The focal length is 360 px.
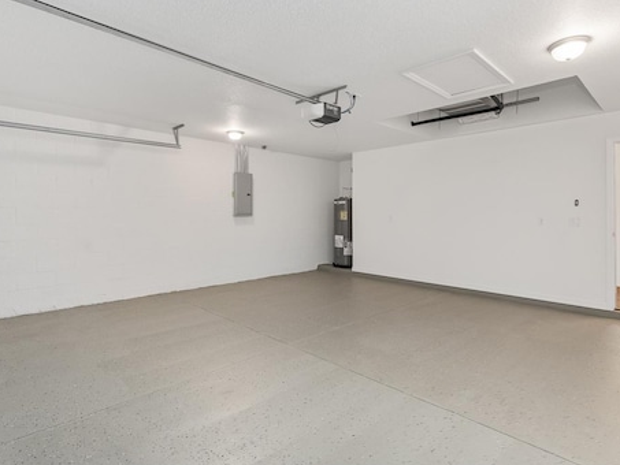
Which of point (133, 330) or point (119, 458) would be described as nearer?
point (119, 458)

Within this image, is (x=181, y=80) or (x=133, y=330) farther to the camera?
(x=133, y=330)

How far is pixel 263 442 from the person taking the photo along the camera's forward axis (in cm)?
199

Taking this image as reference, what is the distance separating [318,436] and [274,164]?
18.1ft

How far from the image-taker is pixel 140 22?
2.18 metres

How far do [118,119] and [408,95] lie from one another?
3618 millimetres

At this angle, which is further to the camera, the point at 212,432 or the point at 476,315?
the point at 476,315

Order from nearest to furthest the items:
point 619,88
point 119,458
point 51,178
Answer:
point 119,458, point 619,88, point 51,178

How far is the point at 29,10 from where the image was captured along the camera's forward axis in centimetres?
204

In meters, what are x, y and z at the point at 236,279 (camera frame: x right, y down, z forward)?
(-1.33, 0.82, 6.41)

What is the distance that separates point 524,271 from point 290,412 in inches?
163

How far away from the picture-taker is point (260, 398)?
2.44m

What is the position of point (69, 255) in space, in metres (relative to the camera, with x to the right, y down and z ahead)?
(-3.08, 0.28, 4.51)

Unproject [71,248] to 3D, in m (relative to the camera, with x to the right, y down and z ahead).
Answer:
(-3.06, 0.19, 4.53)

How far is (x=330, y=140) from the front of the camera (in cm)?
587

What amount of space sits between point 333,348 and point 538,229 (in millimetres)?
3405

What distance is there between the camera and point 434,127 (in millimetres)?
5661

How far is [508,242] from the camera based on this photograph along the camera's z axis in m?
5.16

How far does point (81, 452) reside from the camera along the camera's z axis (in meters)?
1.88

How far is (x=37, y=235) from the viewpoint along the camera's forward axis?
4.25 meters

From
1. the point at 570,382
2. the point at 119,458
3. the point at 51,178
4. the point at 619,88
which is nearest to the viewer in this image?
the point at 119,458

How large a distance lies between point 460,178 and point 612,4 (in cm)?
357

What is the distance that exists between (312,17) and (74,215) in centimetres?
403
